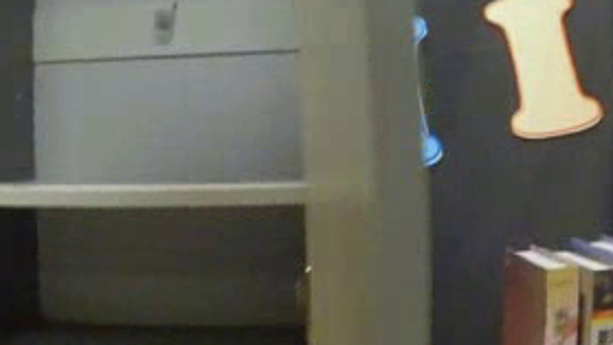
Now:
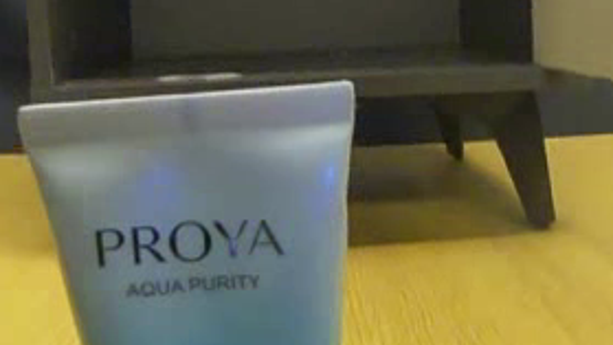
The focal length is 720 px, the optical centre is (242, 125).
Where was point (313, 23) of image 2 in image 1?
[190, 300]
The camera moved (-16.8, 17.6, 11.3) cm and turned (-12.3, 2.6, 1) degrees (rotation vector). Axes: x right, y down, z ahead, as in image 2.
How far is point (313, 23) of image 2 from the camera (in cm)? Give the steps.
In image 1: (190, 300)
Lens distortion: too large to triangulate
Depth by eye ≈ 72.5 cm
